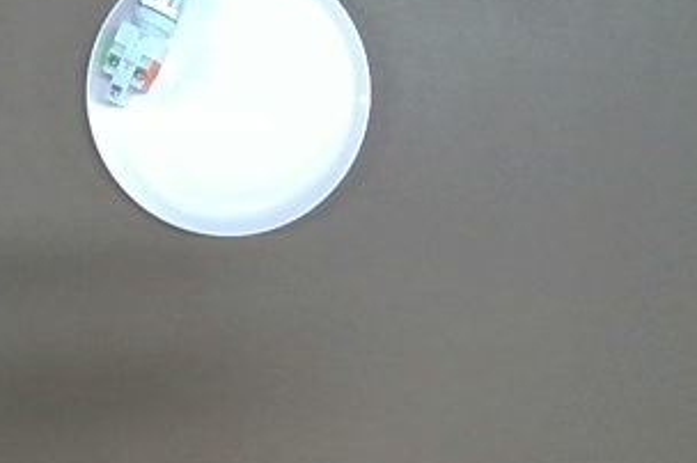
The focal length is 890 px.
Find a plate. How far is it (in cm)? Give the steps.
Location: (241, 138)
Edges: (88, 92), (370, 92)
Size in pixels = 370 - 88 = 282 px
True size ≈ 18.3 cm
Depth = focal length · true size / size in pixels = 890 · 18.3 / 282 = 57.8 cm
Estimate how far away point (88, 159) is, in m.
0.598
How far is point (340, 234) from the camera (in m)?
0.603
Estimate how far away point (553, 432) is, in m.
0.622
